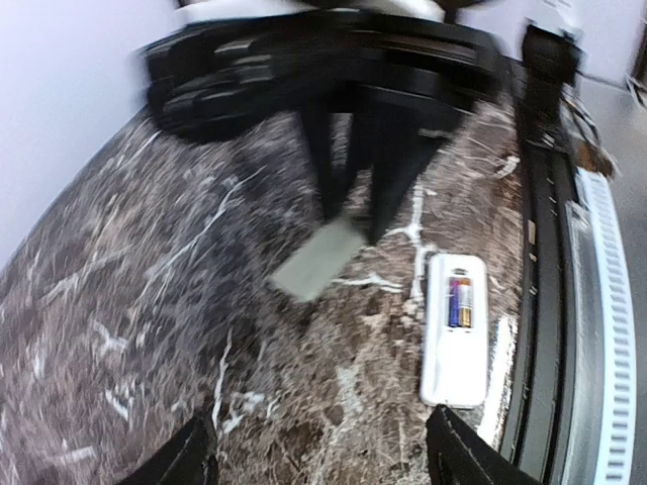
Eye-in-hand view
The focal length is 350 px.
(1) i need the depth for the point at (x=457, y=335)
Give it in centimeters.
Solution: 24.0 cm
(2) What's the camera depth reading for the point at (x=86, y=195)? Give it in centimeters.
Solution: 48.3 cm
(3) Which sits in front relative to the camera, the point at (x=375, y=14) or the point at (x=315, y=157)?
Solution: the point at (x=375, y=14)
